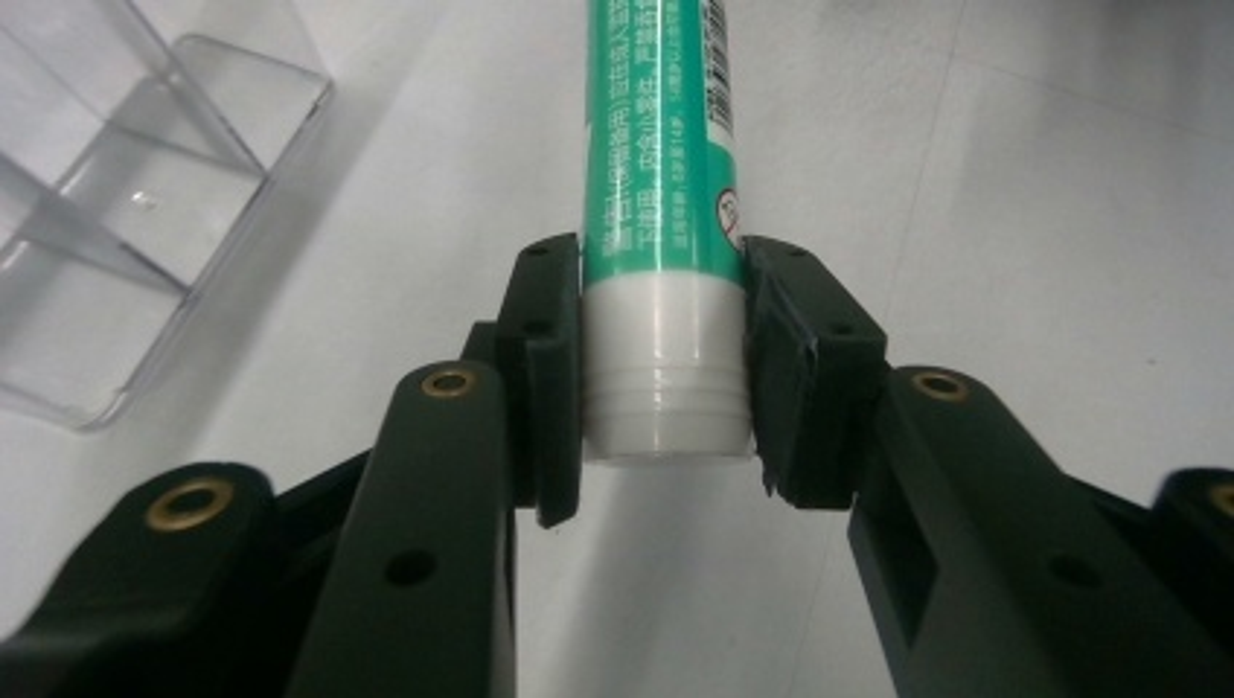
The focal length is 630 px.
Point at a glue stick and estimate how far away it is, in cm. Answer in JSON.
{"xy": [665, 396], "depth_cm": 8.6}
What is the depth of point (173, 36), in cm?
20.9
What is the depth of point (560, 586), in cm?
15.3
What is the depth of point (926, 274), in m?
0.187
